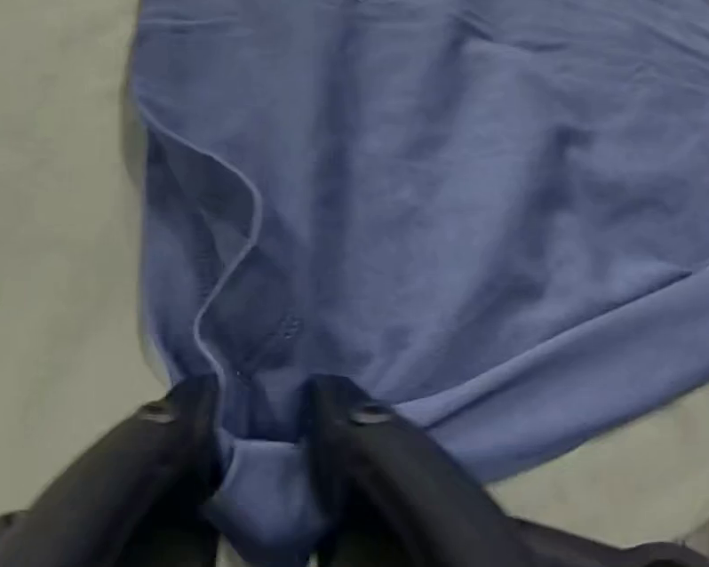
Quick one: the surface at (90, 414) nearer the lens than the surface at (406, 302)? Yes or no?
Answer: Yes
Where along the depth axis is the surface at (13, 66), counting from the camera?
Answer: 6.0 inches or so.
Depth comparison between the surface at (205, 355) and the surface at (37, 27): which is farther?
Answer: The surface at (37, 27), by depth.
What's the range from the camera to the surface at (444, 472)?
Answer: That's 3.1 inches.
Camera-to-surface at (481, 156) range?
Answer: Approximately 6.9 inches.
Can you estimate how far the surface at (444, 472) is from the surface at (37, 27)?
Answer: approx 8.5 inches
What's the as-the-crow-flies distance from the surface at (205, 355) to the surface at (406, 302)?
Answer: Approximately 2.3 inches.
